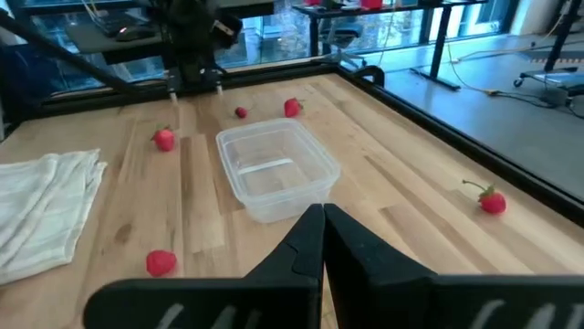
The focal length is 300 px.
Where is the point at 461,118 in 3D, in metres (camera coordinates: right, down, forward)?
(1.381, -0.397, 2.477)

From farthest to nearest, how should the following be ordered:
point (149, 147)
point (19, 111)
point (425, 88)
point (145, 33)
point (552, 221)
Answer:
point (425, 88), point (145, 33), point (19, 111), point (149, 147), point (552, 221)

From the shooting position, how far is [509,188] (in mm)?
378

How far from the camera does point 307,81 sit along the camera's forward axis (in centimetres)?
76.0

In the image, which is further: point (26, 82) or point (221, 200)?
point (26, 82)

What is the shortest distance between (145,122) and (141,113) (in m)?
0.051

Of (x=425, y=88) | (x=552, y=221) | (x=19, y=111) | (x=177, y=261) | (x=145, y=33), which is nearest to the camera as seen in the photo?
(x=177, y=261)

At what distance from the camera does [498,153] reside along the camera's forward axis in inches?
16.43

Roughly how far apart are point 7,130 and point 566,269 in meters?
0.899

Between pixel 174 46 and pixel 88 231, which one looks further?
pixel 174 46

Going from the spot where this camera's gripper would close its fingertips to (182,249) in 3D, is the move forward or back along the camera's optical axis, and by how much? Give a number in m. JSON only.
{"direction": "forward", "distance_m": 0.208}

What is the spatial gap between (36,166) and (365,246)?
539 millimetres

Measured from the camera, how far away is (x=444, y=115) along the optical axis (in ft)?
8.276

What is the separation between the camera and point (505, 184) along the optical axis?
1.264ft

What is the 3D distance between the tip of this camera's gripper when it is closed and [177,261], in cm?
25.0

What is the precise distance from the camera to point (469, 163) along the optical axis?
43.1 cm

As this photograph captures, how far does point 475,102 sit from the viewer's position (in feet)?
8.935

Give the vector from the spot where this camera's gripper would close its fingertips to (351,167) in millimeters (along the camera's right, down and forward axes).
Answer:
(69, -15, 325)

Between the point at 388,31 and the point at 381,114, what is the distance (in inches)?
149.34

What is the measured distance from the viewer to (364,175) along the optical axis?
0.417m

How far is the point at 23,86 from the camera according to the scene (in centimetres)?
61.0

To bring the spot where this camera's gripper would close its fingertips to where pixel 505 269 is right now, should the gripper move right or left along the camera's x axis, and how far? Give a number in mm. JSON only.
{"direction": "right", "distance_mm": 190}

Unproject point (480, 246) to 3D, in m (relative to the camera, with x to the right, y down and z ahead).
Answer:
(0.191, 0.084, 0.305)

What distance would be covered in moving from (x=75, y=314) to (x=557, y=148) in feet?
8.777

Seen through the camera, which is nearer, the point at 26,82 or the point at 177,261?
the point at 177,261

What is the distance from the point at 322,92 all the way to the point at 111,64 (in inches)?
28.88

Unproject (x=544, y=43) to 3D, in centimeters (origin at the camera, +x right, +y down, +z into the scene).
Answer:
(355.1, -175.6, 420.7)
